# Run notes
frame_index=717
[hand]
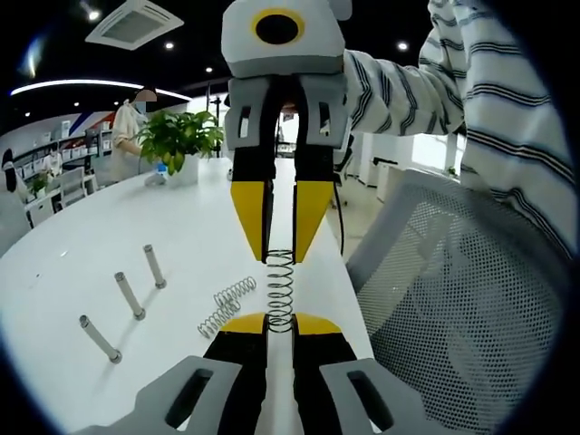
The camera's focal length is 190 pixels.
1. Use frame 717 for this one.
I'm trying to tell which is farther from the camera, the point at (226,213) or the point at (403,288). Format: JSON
{"estimate": "point at (226,213)"}
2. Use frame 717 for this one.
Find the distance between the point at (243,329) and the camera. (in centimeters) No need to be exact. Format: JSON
{"estimate_cm": 8}
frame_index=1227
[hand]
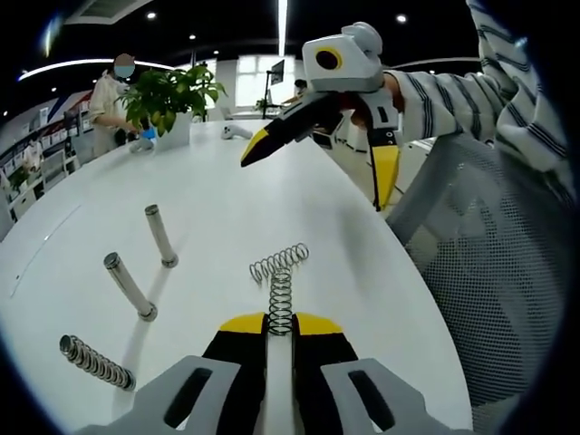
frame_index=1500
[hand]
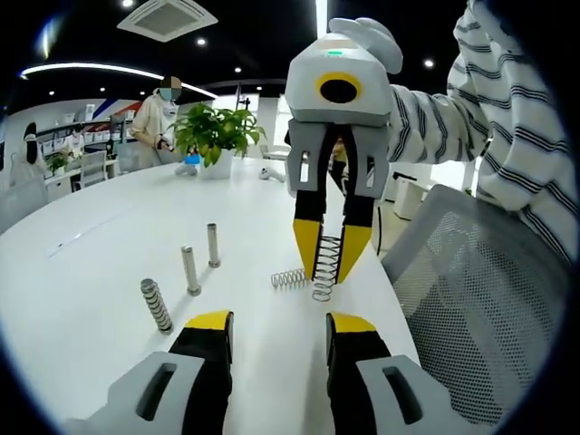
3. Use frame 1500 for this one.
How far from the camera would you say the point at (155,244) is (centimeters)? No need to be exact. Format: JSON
{"estimate_cm": 26}
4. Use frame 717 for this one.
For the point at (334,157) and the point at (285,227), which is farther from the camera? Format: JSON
{"estimate": "point at (285,227)"}
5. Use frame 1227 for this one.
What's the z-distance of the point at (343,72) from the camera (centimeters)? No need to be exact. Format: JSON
{"estimate_cm": 13}
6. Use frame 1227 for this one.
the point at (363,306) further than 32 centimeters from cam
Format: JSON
{"estimate": false}
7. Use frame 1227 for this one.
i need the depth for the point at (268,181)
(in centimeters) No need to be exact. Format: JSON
{"estimate_cm": 32}
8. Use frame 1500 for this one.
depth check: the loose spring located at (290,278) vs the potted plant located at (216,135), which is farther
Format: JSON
{"estimate": "potted plant"}
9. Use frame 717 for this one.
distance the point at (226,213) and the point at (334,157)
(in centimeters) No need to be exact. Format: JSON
{"estimate_cm": 37}
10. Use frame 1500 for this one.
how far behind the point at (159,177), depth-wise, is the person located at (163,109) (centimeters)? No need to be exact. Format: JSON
{"estimate_cm": 33}
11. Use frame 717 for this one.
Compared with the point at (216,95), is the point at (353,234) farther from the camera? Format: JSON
{"estimate": false}
